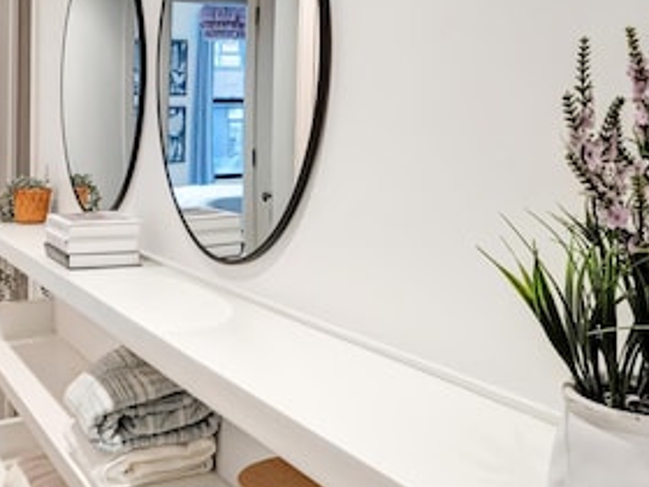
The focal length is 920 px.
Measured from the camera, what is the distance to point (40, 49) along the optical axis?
303cm

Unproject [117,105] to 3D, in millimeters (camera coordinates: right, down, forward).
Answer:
(-526, -349, 2274)

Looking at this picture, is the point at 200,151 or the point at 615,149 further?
the point at 200,151

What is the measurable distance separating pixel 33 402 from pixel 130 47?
0.89 metres

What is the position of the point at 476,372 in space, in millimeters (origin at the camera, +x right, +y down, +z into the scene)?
(174, 148, 1083)

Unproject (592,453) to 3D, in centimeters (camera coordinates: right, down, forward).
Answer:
(20, 15, 70)

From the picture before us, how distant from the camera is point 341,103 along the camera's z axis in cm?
133

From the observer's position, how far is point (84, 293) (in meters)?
1.67

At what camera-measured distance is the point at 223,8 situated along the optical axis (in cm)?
168

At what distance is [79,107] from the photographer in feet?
8.36

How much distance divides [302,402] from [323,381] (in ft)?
0.32

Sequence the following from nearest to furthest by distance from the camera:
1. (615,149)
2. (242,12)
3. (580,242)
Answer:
(615,149) → (580,242) → (242,12)

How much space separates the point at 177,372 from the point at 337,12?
1.85 feet

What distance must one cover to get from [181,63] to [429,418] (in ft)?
3.75

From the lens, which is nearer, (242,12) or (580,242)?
(580,242)

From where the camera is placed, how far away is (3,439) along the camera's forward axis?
267 centimetres

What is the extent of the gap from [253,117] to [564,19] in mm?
721

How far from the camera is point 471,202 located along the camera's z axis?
3.55 ft

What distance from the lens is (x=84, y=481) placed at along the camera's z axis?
1726 millimetres

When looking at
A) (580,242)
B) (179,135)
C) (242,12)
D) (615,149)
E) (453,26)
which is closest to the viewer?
(615,149)

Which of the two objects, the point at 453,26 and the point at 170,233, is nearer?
the point at 453,26

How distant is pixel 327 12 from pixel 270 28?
19 cm

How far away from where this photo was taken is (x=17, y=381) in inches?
92.6
